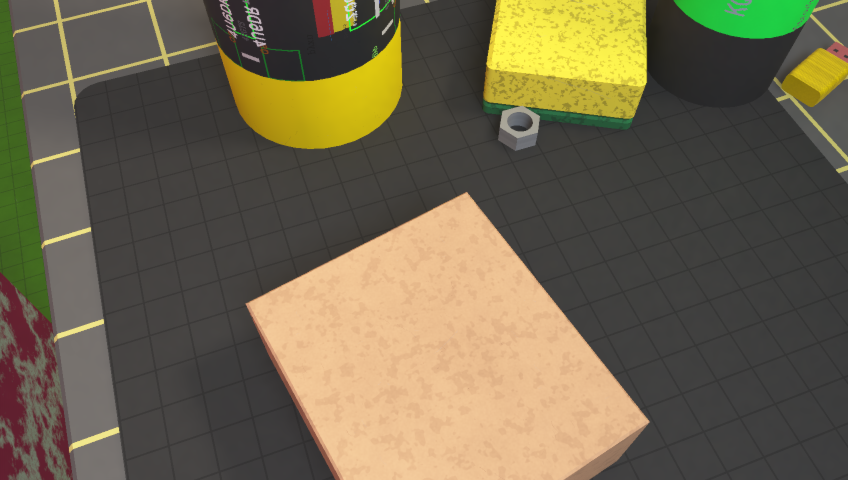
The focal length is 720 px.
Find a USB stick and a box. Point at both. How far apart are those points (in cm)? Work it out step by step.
USB stick: pixel (818, 74), depth ≈ 31.8 cm
Box: pixel (443, 361), depth ≈ 21.1 cm
Gap in the image plane ≈ 20.1 cm
Depth gap = 31.8 - 21.1 = 10.7 cm
Distance = √(gap in the image plane² + depth gap²) = √(20.1² + 10.7²) = 22.8 cm
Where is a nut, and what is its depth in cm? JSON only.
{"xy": [519, 119], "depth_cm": 31.1}
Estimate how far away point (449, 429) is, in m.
0.200
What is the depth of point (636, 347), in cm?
25.8
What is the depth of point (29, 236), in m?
1.314
